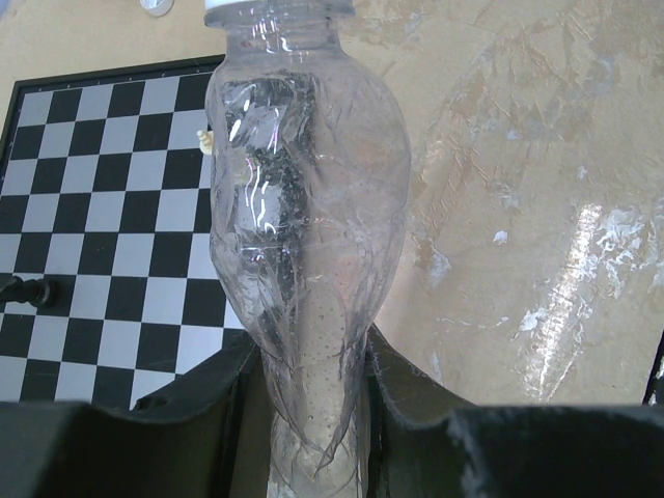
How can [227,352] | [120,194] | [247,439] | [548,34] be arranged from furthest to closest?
[120,194], [548,34], [227,352], [247,439]

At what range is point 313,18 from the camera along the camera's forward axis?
79mm

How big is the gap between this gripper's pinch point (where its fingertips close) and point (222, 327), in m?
0.17

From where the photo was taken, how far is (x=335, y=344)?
0.09 m

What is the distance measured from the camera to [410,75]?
12.65 inches

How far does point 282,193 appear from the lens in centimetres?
7.8

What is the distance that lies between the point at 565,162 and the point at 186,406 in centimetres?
29.4

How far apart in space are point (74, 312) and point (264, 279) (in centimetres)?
32.1

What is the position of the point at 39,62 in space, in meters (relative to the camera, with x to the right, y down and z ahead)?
(-0.321, -0.204, 0.430)

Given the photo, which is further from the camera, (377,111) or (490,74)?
(490,74)

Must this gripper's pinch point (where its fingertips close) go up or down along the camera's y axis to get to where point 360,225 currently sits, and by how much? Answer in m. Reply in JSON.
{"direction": "up", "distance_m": 0.030}

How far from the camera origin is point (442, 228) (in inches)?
11.43

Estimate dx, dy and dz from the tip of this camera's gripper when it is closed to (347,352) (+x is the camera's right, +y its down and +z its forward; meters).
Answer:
(0.010, -0.003, -0.060)

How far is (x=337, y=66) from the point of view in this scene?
83 millimetres

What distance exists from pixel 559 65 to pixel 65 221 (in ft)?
1.37

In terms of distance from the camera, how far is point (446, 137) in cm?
30.3

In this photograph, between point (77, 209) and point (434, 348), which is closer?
point (434, 348)

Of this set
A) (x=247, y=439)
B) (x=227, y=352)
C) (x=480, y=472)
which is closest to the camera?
(x=480, y=472)

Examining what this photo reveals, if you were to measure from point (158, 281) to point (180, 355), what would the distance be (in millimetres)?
60

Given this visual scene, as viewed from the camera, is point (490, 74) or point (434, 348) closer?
point (434, 348)

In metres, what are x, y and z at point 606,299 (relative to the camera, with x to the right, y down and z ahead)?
(0.171, 0.030, 0.256)

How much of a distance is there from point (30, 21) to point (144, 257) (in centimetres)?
34.8

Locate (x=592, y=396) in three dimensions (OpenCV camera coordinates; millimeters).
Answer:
(157, 89, 246)

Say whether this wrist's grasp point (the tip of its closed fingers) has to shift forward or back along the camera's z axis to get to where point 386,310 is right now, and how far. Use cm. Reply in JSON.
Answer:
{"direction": "forward", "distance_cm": 13.9}

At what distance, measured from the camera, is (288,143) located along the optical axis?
78mm

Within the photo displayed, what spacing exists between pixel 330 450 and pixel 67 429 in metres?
0.07

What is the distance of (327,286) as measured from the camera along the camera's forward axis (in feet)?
0.27
